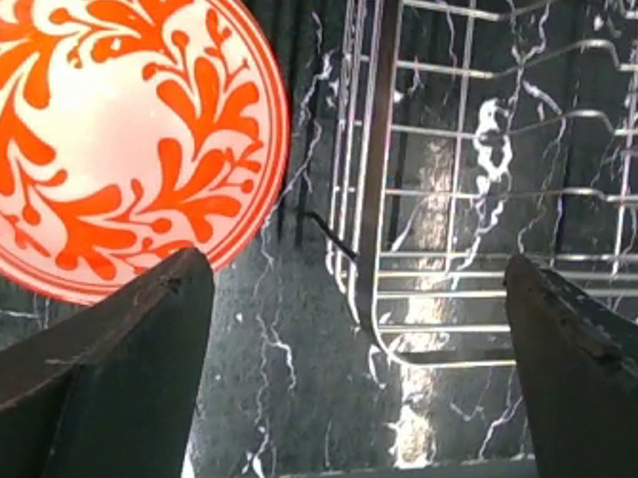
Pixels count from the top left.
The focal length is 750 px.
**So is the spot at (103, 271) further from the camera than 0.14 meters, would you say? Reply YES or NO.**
YES

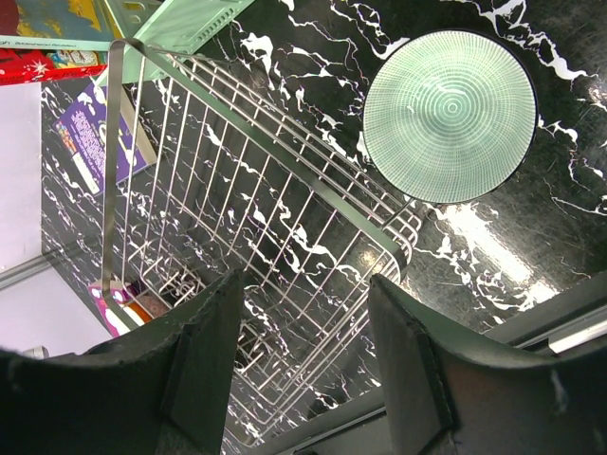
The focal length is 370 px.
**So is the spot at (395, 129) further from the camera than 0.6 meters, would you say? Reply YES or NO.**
NO

